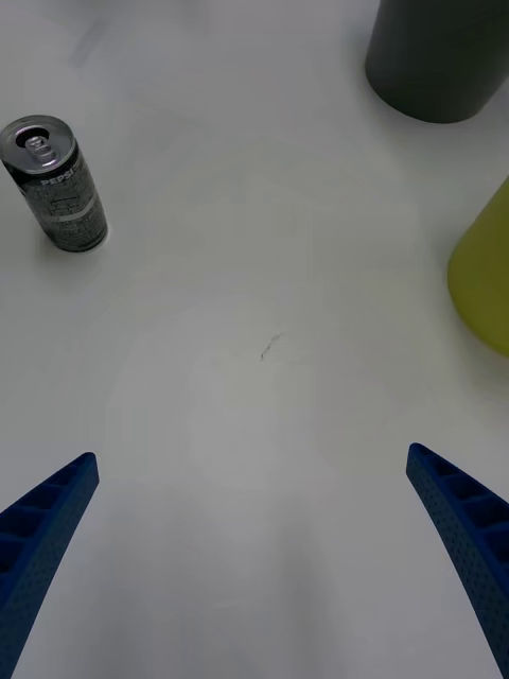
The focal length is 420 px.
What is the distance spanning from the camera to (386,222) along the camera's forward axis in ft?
1.357

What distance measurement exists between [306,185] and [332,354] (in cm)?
18.1

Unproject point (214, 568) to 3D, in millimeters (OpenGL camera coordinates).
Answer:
(-24, -155, -284)

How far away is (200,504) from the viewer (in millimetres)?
298

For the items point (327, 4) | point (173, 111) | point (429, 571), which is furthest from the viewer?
point (327, 4)

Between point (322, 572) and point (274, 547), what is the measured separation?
0.038m

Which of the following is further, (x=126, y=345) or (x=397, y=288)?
(x=397, y=288)

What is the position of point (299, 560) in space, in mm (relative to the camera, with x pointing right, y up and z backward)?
(35, -154, -293)

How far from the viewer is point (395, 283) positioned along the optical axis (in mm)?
389

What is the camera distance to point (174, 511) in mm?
294

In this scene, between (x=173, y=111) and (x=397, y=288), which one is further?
(x=173, y=111)

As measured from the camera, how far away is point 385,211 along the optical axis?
41.8 centimetres

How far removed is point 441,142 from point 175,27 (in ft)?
1.096

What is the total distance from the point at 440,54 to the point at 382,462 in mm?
397

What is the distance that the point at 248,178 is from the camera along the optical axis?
0.412 metres

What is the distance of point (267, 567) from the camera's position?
288 millimetres

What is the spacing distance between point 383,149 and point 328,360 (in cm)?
25.8

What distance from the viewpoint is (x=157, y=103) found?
17.09 inches

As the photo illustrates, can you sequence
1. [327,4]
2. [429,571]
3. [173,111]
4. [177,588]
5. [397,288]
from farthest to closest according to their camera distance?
[327,4]
[173,111]
[397,288]
[429,571]
[177,588]

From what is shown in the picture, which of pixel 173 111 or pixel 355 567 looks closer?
pixel 355 567

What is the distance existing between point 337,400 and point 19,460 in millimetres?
243

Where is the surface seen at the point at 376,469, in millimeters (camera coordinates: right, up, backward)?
(99, -99, -324)

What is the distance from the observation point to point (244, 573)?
28.5 centimetres
